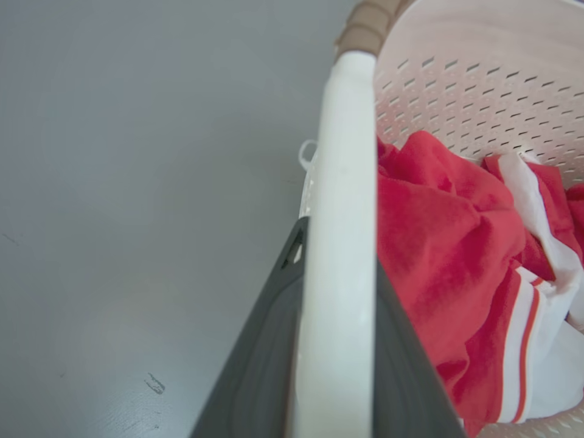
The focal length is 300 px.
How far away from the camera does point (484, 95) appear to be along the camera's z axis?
169 mm

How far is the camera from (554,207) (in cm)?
18.1

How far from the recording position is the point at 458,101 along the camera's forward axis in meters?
0.174

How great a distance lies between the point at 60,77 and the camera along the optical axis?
0.789 ft
